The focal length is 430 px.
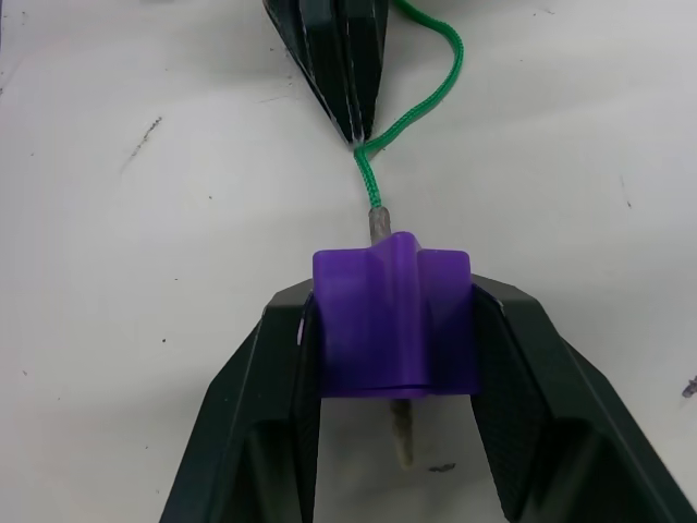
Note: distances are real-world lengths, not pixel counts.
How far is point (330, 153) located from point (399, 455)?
77mm

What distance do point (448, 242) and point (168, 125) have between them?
8.5 centimetres

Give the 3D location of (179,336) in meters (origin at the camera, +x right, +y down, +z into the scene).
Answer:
(-0.041, 0.019, 0.103)

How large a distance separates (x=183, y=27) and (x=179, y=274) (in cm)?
8.2

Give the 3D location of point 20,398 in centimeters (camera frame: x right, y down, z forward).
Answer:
(-7.7, 3.3, 9.9)

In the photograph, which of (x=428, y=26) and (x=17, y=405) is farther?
(x=428, y=26)

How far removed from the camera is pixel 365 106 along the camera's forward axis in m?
0.109

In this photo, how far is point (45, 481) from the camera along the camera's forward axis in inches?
3.67

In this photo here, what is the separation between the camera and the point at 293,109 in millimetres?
122

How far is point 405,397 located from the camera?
0.075 m

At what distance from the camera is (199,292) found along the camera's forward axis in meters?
0.106

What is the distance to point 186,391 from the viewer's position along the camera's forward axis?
98 millimetres

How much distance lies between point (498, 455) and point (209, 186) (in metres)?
0.093

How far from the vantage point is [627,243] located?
0.106 metres

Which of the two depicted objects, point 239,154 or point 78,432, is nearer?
point 78,432

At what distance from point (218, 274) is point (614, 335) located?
9.6cm

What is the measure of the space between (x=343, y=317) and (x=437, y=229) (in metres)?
0.041

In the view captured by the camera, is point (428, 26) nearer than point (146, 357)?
No

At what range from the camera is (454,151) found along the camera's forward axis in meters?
0.116

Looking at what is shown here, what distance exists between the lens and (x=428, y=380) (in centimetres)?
7.4

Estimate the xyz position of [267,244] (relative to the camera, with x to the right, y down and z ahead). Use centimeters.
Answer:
(-2.0, -0.3, 10.9)
